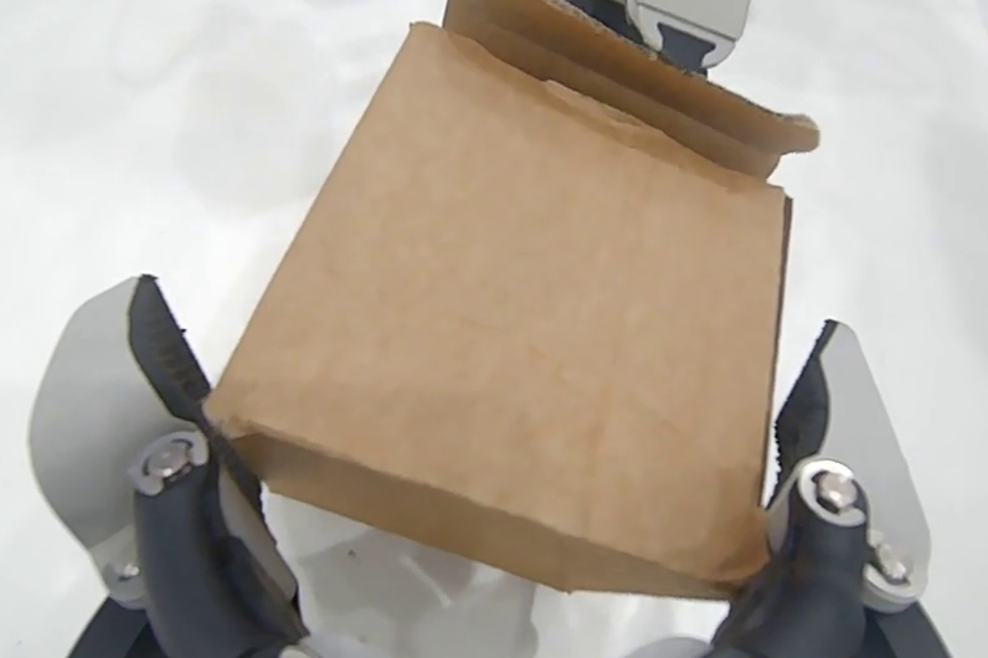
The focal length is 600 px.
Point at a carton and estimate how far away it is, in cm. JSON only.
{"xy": [525, 256], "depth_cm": 9.7}
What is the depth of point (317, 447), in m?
0.078
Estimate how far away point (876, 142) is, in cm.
27.1
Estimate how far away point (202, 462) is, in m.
0.079
